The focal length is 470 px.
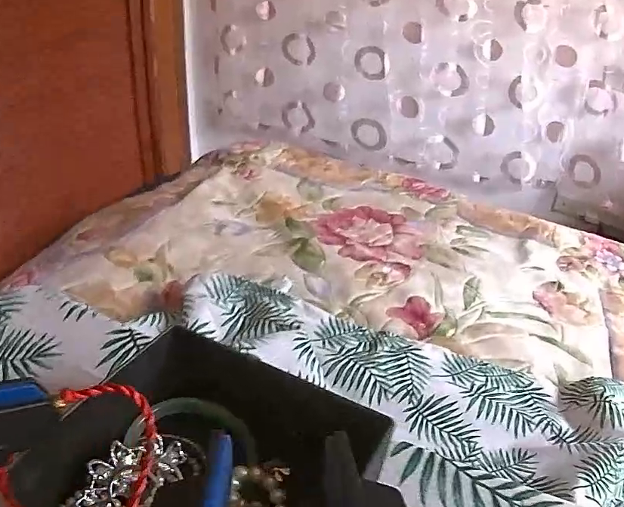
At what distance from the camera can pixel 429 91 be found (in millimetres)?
1809

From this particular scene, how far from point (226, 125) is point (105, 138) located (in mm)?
1167

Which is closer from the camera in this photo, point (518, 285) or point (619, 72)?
point (518, 285)

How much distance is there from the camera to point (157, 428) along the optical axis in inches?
8.84

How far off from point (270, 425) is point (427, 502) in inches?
3.62

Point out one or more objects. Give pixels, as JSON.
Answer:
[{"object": "cord", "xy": [148, 461]}, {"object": "dark ring-shaped bangle", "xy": [205, 407]}]

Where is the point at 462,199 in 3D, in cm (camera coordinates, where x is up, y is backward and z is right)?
(16.0, -125.9, 42.1)

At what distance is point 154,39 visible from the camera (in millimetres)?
1149

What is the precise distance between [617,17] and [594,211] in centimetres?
83.7

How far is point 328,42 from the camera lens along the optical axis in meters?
1.858

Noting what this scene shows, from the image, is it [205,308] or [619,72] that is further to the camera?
[619,72]

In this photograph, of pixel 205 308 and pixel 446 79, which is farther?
pixel 446 79

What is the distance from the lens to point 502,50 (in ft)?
5.286

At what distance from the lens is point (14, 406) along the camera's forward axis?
12.1 cm

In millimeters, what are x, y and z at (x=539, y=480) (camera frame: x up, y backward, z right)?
(-261, -465, 283)

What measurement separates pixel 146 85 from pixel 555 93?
58.35 inches

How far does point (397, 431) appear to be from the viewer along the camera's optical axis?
557 mm

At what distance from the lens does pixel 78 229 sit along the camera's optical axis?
918 mm
